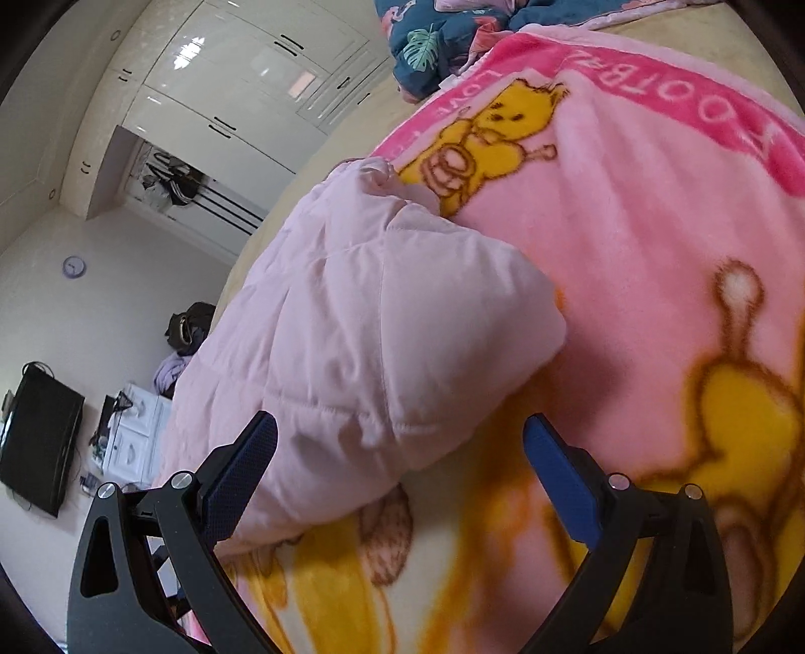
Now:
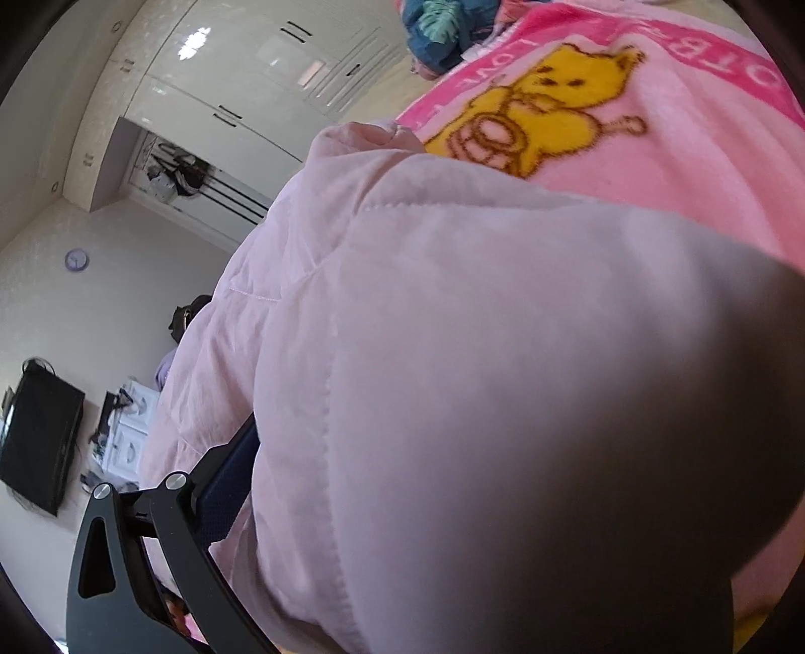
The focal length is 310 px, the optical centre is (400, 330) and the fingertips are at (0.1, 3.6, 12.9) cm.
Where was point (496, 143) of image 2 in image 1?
[454, 169]
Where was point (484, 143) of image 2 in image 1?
[446, 169]
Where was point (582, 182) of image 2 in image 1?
[506, 198]
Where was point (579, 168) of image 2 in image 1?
[506, 188]
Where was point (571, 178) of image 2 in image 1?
[499, 196]
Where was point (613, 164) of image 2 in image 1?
[527, 184]
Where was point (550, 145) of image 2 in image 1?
[490, 170]
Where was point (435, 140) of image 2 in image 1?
[412, 165]
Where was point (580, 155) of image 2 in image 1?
[508, 178]
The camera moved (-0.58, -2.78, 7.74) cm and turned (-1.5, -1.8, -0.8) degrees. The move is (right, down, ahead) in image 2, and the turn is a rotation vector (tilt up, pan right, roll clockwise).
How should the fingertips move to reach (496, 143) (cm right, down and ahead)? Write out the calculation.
Same point in image 1: (454, 169)
Lens distortion: too large to triangulate
Depth ≈ 18.6 cm
Right of the camera ≈ 6.9 cm
Down from the camera ≈ -13.5 cm
Offset = (right, down, depth) - fingertips = (6.9, -13.5, 18.6) - (0.1, 3.6, 12.9) = (6.8, -17.1, 5.7) cm
Between the fingers? no
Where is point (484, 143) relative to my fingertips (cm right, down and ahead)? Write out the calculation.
Same point in image 1: (446, 169)
Lens distortion: too large to triangulate
Depth ≈ 19.6 cm
Right of the camera ≈ 6.3 cm
Down from the camera ≈ -14.2 cm
Offset = (right, down, depth) - fingertips = (6.3, -14.2, 19.6) - (0.1, 3.6, 12.9) = (6.2, -17.8, 6.7) cm
Between the fingers? no
